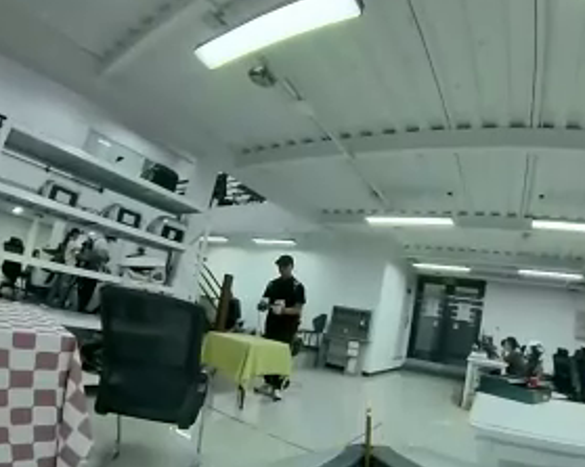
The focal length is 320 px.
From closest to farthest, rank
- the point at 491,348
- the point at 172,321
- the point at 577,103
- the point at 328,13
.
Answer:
1. the point at 172,321
2. the point at 328,13
3. the point at 577,103
4. the point at 491,348

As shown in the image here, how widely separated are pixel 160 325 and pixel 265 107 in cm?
267.2

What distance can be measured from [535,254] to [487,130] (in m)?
3.498

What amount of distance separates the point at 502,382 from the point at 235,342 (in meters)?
2.570

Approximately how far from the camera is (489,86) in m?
2.186

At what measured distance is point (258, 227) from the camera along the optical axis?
20.382 ft

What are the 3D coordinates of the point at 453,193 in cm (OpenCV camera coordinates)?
(220.8, -62.6, 407.1)

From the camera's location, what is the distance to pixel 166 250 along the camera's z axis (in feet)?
11.979

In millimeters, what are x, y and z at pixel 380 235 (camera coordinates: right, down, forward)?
(1611, 10, 5725)

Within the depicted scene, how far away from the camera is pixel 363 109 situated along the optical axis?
119.16 inches

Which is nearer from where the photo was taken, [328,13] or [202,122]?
[328,13]

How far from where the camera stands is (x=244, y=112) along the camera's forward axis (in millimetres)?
3560

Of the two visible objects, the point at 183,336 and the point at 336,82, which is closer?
the point at 183,336

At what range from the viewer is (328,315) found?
590.5cm

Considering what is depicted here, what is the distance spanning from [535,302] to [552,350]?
0.968m

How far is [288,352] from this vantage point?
342.9 centimetres

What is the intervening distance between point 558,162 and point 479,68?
1559 millimetres

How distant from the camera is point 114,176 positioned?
109.98 inches

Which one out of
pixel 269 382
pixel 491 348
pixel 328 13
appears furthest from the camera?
pixel 491 348

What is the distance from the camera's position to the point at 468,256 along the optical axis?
5.252 metres

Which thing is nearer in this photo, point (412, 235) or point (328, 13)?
point (328, 13)

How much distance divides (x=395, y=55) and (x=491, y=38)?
72.5 cm

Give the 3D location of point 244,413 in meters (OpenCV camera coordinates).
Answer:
(-0.533, 1.710, 2.789)
